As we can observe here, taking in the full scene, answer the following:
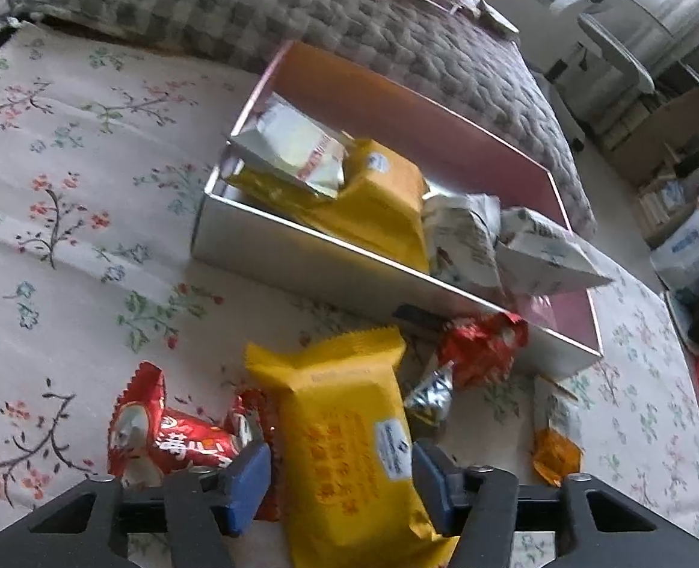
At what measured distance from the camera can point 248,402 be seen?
170mm

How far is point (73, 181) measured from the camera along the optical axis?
206 mm

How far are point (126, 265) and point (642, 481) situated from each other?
396mm

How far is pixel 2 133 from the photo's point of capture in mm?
196

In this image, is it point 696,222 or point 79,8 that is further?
point 696,222

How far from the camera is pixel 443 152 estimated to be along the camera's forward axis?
366mm

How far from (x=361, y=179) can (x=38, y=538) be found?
8.14 inches

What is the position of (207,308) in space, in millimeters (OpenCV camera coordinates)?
(-67, 11, 205)

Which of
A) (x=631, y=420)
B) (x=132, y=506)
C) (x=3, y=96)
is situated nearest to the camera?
(x=132, y=506)

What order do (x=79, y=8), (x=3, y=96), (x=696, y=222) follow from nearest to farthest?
(x=3, y=96) → (x=79, y=8) → (x=696, y=222)

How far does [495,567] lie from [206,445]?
100 millimetres

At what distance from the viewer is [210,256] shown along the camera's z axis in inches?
8.44

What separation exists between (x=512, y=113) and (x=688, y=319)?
154.0 cm

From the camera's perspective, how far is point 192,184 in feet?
0.793

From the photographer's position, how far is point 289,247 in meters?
0.205

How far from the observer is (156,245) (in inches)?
8.29

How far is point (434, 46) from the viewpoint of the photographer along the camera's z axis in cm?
36.0

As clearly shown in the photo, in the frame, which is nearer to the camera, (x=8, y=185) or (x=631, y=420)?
(x=8, y=185)

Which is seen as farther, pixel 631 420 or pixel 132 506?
pixel 631 420

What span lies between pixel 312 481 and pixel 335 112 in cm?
28.2

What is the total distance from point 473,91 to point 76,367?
367 millimetres

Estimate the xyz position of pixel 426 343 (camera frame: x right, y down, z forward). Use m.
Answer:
(0.044, 0.034, 0.252)

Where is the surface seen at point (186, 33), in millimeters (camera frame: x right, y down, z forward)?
(-125, -202, 298)
